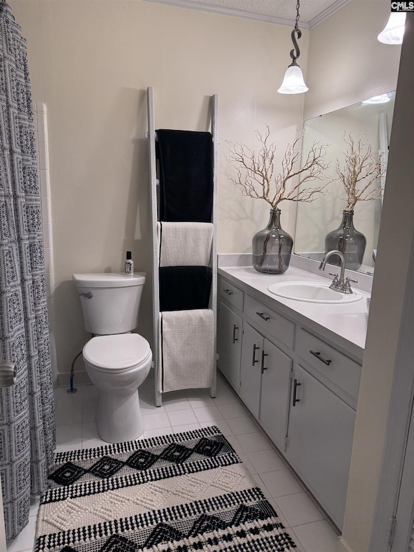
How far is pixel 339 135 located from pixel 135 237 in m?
1.41

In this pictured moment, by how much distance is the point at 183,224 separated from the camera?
2332mm

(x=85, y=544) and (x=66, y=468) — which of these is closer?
(x=85, y=544)

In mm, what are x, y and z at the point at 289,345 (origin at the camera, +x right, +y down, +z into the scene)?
(377, 320, 1786)

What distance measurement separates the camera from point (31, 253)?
5.09ft

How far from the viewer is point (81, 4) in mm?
2230

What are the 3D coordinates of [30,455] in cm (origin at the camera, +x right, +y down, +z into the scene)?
(-71, 73, 158)

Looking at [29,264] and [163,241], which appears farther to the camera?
[163,241]

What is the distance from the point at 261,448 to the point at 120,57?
238cm

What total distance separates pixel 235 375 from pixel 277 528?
1.00 m

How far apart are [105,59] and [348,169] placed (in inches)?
62.2

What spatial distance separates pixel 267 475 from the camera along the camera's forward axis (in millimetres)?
1837

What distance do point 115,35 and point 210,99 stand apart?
668 mm

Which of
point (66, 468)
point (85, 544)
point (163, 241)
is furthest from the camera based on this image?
point (163, 241)

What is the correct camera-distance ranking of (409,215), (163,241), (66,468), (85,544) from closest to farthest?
(409,215)
(85,544)
(66,468)
(163,241)

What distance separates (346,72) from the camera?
227 cm

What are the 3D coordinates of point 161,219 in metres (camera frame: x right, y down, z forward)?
(-0.27, -0.34, 2.33)

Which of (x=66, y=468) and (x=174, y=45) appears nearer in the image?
(x=66, y=468)

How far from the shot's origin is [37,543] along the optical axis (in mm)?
1459

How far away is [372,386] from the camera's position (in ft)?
4.07

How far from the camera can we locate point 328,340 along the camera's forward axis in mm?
1497

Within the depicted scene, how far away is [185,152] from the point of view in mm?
2316

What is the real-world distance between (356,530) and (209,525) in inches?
21.9
